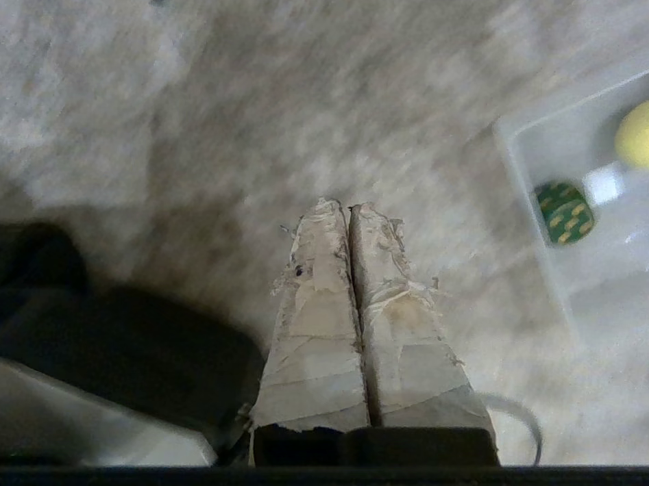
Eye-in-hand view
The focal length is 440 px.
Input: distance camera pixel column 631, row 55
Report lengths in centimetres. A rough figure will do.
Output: 42 centimetres
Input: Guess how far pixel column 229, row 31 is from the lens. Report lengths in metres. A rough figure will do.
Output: 0.41 metres
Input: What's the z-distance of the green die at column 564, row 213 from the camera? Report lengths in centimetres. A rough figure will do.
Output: 43 centimetres
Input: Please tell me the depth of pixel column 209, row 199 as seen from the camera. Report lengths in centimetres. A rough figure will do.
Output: 48 centimetres
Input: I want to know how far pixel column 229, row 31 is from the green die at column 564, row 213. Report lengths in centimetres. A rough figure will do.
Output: 36 centimetres
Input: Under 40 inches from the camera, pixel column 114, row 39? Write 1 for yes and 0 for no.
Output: 1
